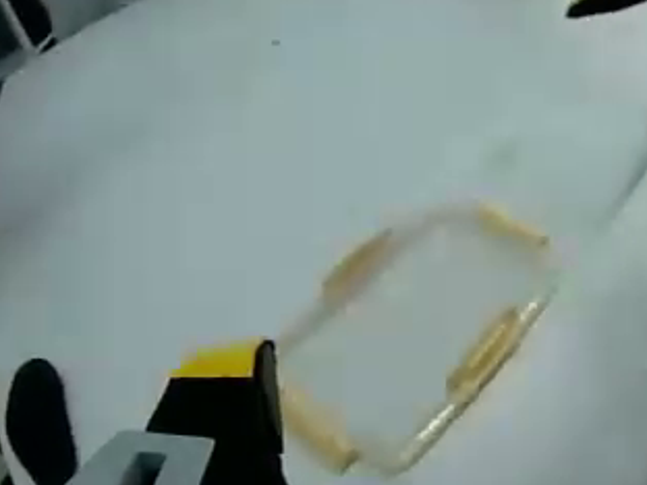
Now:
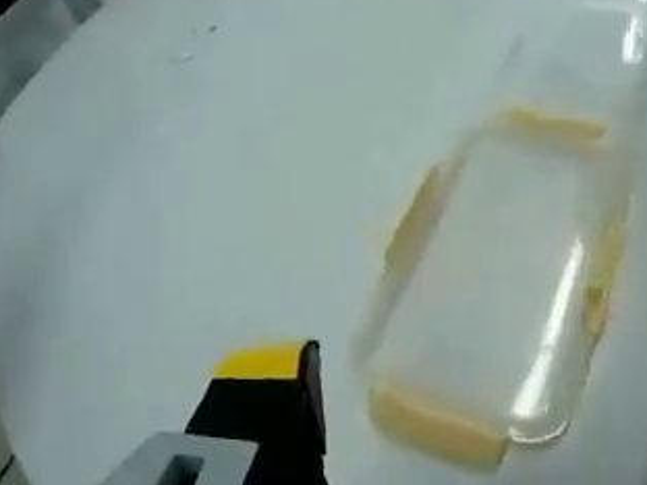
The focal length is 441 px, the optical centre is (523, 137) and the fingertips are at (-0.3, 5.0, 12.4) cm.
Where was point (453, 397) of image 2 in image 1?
[332, 413]
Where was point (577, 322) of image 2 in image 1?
[452, 389]
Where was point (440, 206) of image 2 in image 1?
[383, 264]
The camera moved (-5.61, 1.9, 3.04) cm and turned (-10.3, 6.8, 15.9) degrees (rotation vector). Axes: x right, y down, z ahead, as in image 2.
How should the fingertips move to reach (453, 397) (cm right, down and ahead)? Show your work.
Same point in image 1: (332, 413)
Lens distortion: too large to triangulate
Depth ≈ 17.5 cm
Right of the camera ≈ -3.2 cm
Down from the camera ≈ 11.9 cm
Offset = (right, down, depth) - fingertips = (-3.2, 11.9, 17.5) - (-0.3, 5.0, 12.4) = (-2.9, 6.9, 5.1) cm
If I closed now, would that point be between the fingertips? no
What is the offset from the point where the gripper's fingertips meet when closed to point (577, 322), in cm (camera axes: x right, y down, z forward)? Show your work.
Same point in image 1: (452, 389)
Lens distortion: noticeable, but triangulation still works here
Without the rotation = (452, 389) rotated by (10.3, -6.8, -15.9) degrees = (463, 312)
Shift in x = 463 - 577 = -114 px
Pixels from centre = 463 - 523 = -60 px
Depth = (focal length * move right - pixels from centre * move ahead) / shift = (441 * (-5.61) - (-60) * 3.04) / (-114) = (-2474.01 - (-182.4)) / (-114) = -2291.61 / (-114) = 20.1 cm
Right of the camera ≈ 2.7 cm
Down from the camera ≈ 9.0 cm
Offset = (right, down, depth) - fingertips = (2.7, 9.0, 20.1) - (-0.3, 5.0, 12.4) = (3.0, 4.0, 7.7) cm
If I closed now, would that point be between the fingertips? no
